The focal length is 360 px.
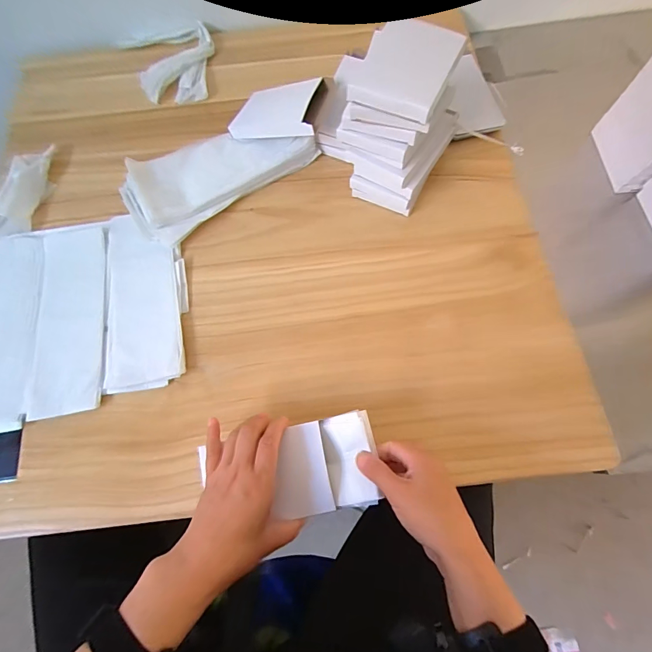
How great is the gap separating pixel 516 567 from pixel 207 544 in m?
0.807

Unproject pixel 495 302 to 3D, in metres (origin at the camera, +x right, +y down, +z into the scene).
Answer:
(0.206, -0.028, 0.439)

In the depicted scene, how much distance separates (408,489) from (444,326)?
211mm

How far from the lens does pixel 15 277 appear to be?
1.602 feet

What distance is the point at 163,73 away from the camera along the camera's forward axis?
0.605 m

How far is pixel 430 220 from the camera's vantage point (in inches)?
19.75

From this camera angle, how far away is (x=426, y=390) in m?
0.419

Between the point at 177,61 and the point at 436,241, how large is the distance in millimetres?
538

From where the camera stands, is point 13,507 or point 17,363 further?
point 17,363

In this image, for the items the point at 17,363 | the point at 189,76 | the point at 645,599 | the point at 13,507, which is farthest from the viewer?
the point at 645,599

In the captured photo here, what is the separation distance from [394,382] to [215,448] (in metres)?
0.211

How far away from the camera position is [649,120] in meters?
0.500

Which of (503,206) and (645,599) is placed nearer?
(503,206)

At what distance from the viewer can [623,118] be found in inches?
21.04

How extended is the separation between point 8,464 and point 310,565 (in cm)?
37.7

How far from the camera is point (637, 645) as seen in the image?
0.748m

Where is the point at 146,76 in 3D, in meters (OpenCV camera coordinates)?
(-0.300, -0.417, 0.602)

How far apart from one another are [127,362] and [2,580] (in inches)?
35.90

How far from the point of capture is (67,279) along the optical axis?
19.23 inches

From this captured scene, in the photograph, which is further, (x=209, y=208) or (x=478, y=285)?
(x=209, y=208)

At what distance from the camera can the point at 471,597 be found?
24.8 centimetres

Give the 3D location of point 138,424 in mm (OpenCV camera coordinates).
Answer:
(-216, 114, 416)

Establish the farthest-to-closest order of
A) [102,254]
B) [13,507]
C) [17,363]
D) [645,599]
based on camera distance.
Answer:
[645,599], [102,254], [17,363], [13,507]
